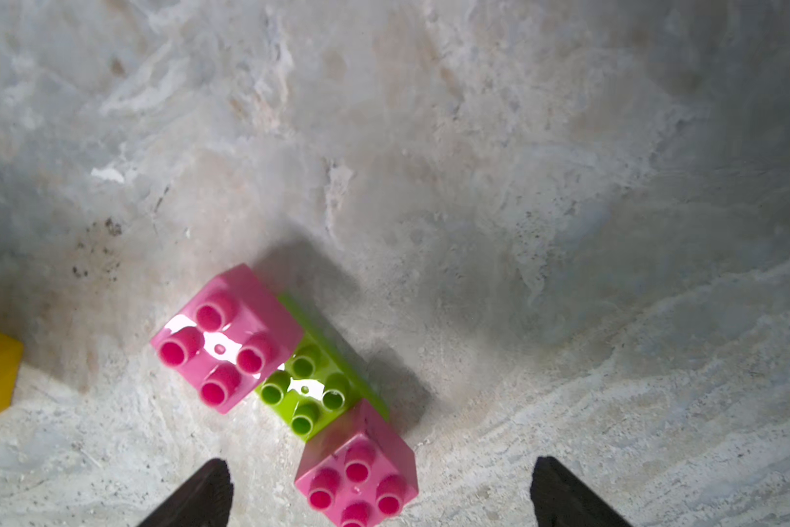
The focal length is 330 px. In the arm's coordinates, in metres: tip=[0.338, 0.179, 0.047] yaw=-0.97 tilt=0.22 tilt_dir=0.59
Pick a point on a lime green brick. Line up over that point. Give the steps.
Lime green brick: at (317, 387)
Spot straight below the gripper: (378, 440)
Gap right in the picture ~ -0.023 m
Gap up in the picture ~ 0.009 m
Picture right, in the arm's axes = (cos(yaw), sin(yaw)) = (cos(-0.97), sin(-0.97)) = (0.565, -0.825)
Picture up, in the arm's axes = (-sin(yaw), cos(yaw)) = (0.825, 0.565)
Move = gap right * picture right + gap up * picture up = -0.023 * (0.565, -0.825) + 0.009 * (0.825, 0.565) = (-0.006, 0.024) m
Goal = tip + move = (0.338, 0.179) + (-0.006, 0.024) = (0.332, 0.203) m
Distance to move = sqrt((-0.006)**2 + 0.024**2) = 0.025 m
Lined up before the move (within 0.02 m)? 0.025 >= 0.02, so no
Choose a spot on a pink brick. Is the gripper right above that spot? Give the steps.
Pink brick: at (232, 334)
Spot straight below the gripper: (378, 440)
Gap right in the picture ~ -0.044 m
Gap up in the picture ~ 0.035 m
Picture right, in the arm's axes = (cos(yaw), sin(yaw)) = (cos(-0.97), sin(-0.97)) = (0.565, -0.825)
Picture up, in the arm's axes = (-sin(yaw), cos(yaw)) = (0.825, 0.565)
Move = gap right * picture right + gap up * picture up = -0.044 * (0.565, -0.825) + 0.035 * (0.825, 0.565) = (0.004, 0.056) m
Goal = tip + move = (0.338, 0.179) + (0.004, 0.056) = (0.342, 0.235) m
Distance to move = sqrt(0.004**2 + 0.056**2) = 0.056 m
Lined up (within 0.02 m)? 0.056 >= 0.02, so no
